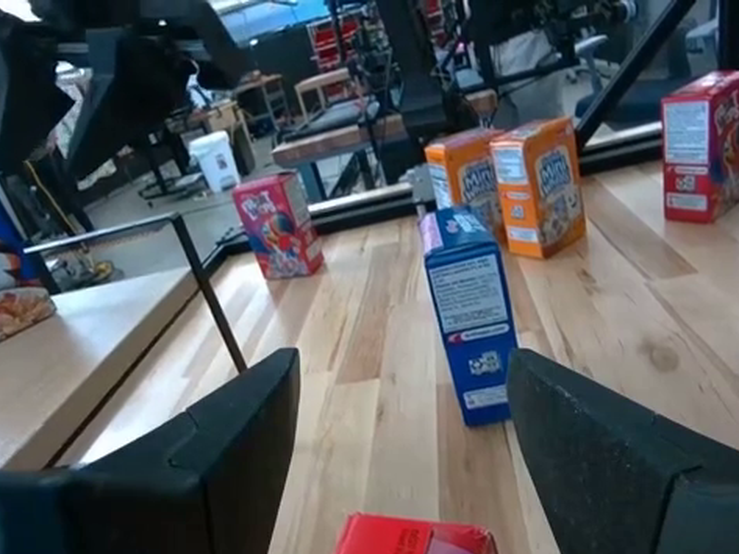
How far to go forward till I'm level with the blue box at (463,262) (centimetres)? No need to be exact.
17 centimetres
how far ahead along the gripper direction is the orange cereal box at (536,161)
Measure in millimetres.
386 millimetres
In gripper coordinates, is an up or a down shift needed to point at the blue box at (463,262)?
down
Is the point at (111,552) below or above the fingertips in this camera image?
below
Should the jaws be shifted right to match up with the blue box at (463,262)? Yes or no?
yes
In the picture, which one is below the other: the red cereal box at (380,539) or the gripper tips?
the red cereal box at (380,539)
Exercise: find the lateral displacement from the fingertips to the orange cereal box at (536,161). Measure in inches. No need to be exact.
6 inches right
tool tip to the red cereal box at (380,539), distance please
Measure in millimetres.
45 millimetres
